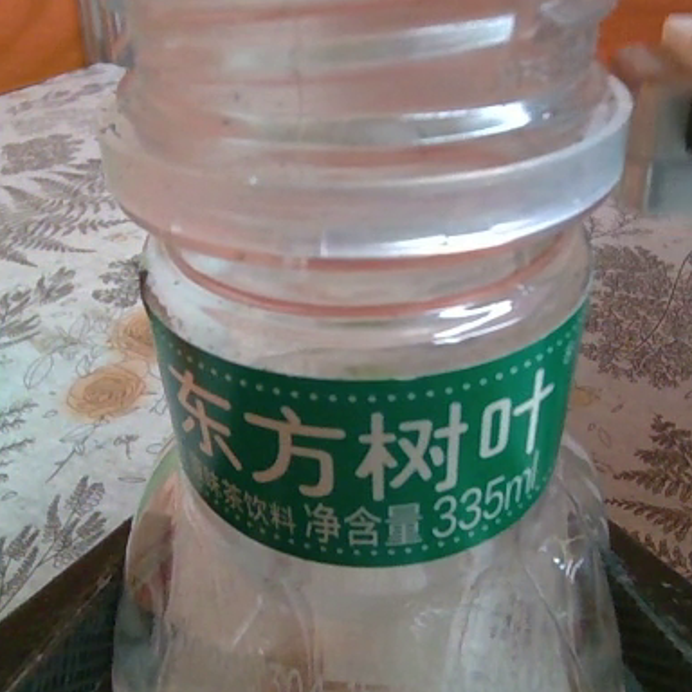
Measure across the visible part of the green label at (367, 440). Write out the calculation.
Actual size ~ 3.8 cm
Edge pixels: (179, 443), (559, 437)
Size in pixels = sqrt((559 - 179)**2 + (443 - 437)**2) = 380 px
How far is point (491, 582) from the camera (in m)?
0.07
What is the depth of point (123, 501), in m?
0.21
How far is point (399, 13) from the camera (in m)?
0.05
